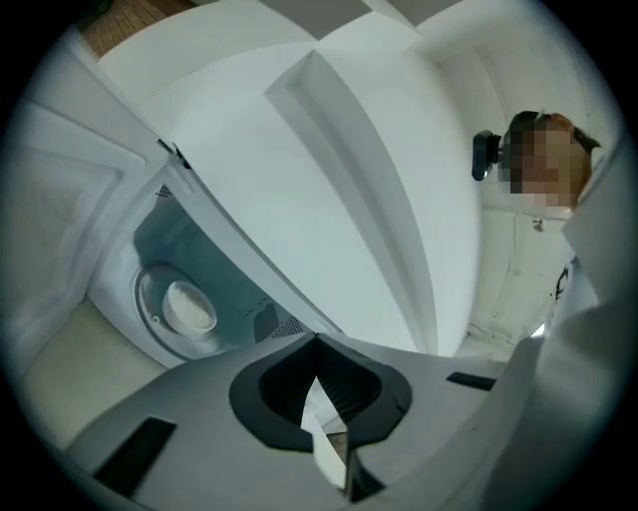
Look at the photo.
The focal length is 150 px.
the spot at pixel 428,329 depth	1076 mm.
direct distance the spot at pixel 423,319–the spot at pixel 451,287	347 mm.
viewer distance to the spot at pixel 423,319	1032 mm.
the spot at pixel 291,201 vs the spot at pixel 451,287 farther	The spot at pixel 451,287.
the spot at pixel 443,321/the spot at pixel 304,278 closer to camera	The spot at pixel 304,278.
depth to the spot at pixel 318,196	481 mm.
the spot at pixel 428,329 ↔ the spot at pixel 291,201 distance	1485 mm.
